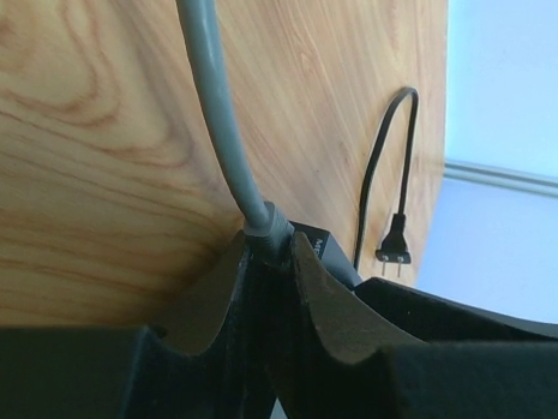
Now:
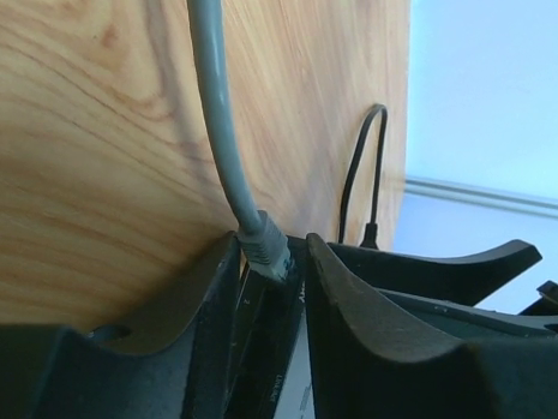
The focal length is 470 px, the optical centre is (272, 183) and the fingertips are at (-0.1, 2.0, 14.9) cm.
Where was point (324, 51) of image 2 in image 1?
[333, 34]
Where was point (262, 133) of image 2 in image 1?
[246, 128]
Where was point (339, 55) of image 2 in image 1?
[352, 37]
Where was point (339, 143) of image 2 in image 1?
[355, 132]
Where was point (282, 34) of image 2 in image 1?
[270, 16]
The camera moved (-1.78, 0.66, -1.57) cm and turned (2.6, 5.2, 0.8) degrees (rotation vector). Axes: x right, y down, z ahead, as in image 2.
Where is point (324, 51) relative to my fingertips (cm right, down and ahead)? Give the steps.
Match in image 1: (333, 34)
Lens distortion: small
Without the rotation = (333, 34) rotated by (-2.6, -5.2, -0.8) degrees = (288, 58)
Disparity in x = 288 - 324 = -36 px
Pixels from centre = 288 - 272 = 16 px
Depth = (focal length · move right - pixels from centre · move ahead) / disparity = (470 · (-1.78) - 16 · (-1.57)) / (-36) = (-836.6 - (-25.12)) / (-36) = -811.48 / (-36) = 22.5 cm
Right of the camera = (x - centre x) · depth / focal length = (324 - 272) · 22.5 / 470 = 2.5 cm
Down from the camera = (y - centre y) · depth / focal length = (51 - 183) · 22.5 / 470 = -6.3 cm
Offset = (right, down, depth) - fingertips = (2.5, -6.3, 22.5) - (-0.1, 2.0, 14.9) = (2.6, -8.3, 7.6) cm
Is that point where the fingertips would close? no
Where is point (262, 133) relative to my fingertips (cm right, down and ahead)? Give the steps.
Match in image 1: (246, 128)
Lens distortion: small
Without the rotation = (246, 128) rotated by (-2.6, -5.2, -0.8) degrees = (202, 150)
Disparity in x = 202 - 262 = -60 px
Pixels from centre = 202 - 272 = -70 px
Depth = (focal length · move right - pixels from centre · move ahead) / disparity = (470 · (-1.78) - (-70) · (-1.57)) / (-60) = (-836.6 - 109.9) / (-60) = -946.5 / (-60) = 15.8 cm
Right of the camera = (x - centre x) · depth / focal length = (262 - 272) · 15.8 / 470 = -0.3 cm
Down from the camera = (y - centre y) · depth / focal length = (133 - 183) · 15.8 / 470 = -1.7 cm
Offset = (right, down, depth) - fingertips = (-0.3, -1.7, 15.8) - (-0.1, 2.0, 14.9) = (-0.2, -3.7, 0.9) cm
Is that point where the fingertips would close? no
